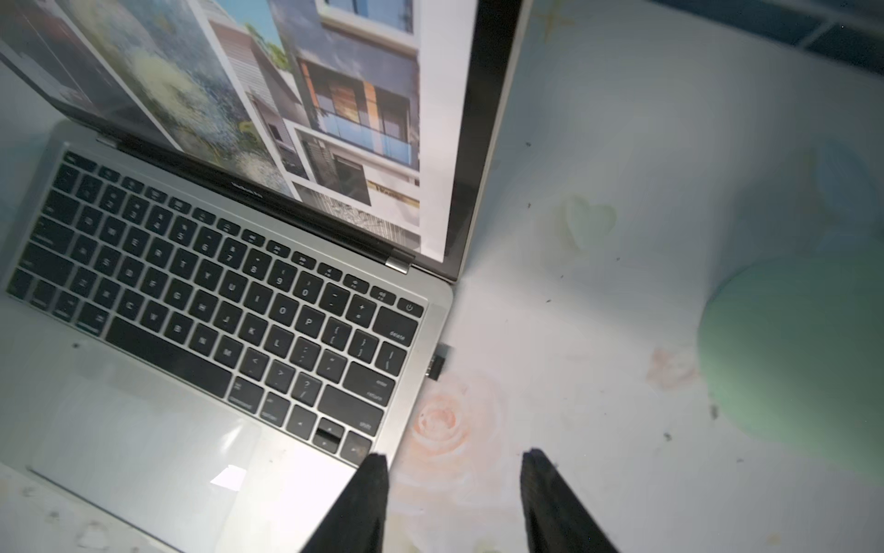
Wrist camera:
**Question:** In this wrist-cam shot, is the laptop @ 144,420 on the left or the right side of the fingers?
1. right 2. left
**Answer:** 2. left

**Question:** Distance of the wireless mouse receiver @ 440,361 from the gripper fingertips?
1. 6.5 cm 2. 10.5 cm 3. 17.0 cm 4. 4.0 cm
**Answer:** 2. 10.5 cm

**Question:** Determine the axial distance between the fingertips and the laptop @ 144,420.
1. 8.2 cm 2. 14.1 cm
**Answer:** 1. 8.2 cm

